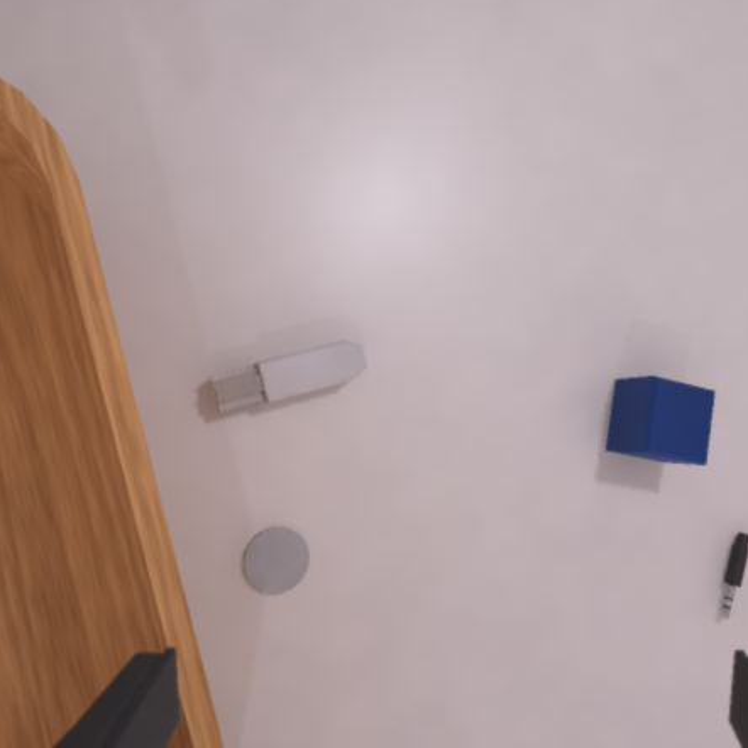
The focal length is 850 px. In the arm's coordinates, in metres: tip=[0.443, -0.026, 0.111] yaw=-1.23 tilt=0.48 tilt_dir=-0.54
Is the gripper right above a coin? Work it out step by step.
Coin: pixel (276, 561)
Spot straight below the gripper: (272, 542)
Gap right in the picture: about 0.001 m
Gap up in the picture: about -0.006 m
Picture right, in the arm's axes = (cos(yaw), sin(yaw)) = (cos(-1.23), sin(-1.23)) = (0.334, -0.942)
Picture up, in the arm's axes = (-sin(yaw), cos(yaw)) = (0.942, 0.334)
Move = gap right * picture right + gap up * picture up = 0.001 * (0.334, -0.942) + (-0.006) * (0.942, 0.334) = (-0.005, -0.003) m
Target = tip + move = (0.443, -0.026) + (-0.005, -0.003) = (0.438, -0.029) m
Length of the move = sqrt((-0.005)^2 + (-0.003)^2) = 0.006 m
Lined up (within 0.02 m)? 0.006 < 0.02, so yes
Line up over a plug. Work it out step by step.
Plug: pixel (288, 374)
Spot straight below the gripper: (272, 542)
Gap right in the picture: about 0.001 m
Gap up in the picture: about 0.056 m
Picture right, in the arm's axes = (cos(yaw), sin(yaw)) = (cos(-1.23), sin(-1.23)) = (0.334, -0.942)
Picture up, in the arm's axes = (-sin(yaw), cos(yaw)) = (0.942, 0.334)
Move = gap right * picture right + gap up * picture up = 0.001 * (0.334, -0.942) + 0.056 * (0.942, 0.334) = (0.053, 0.018) m
Target = tip + move = (0.443, -0.026) + (0.053, 0.018) = (0.496, -0.008) m
Length of the move = sqrt(0.053^2 + 0.018^2) = 0.056 m
Lined up to begin with (within 0.02 m)? 0.056 >= 0.02, so no
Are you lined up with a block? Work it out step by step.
Block: pixel (660, 420)
Spot straight below the gripper: (272, 542)
Gap right in the picture: about 0.135 m
Gap up in the picture: about 0.043 m
Picture right, in the arm's axes = (cos(yaw), sin(yaw)) = (cos(-1.23), sin(-1.23)) = (0.334, -0.942)
Picture up, in the arm's axes = (-sin(yaw), cos(yaw)) = (0.942, 0.334)
Move = gap right * picture right + gap up * picture up = 0.135 * (0.334, -0.942) + 0.043 * (0.942, 0.334) = (0.086, -0.113) m
Target = tip + move = (0.443, -0.026) + (0.086, -0.113) = (0.529, -0.139) m
Length of the move = sqrt(0.086^2 + (-0.113)^2) = 0.142 m
Lined up (within 0.02 m)? 0.142 >= 0.02, so no
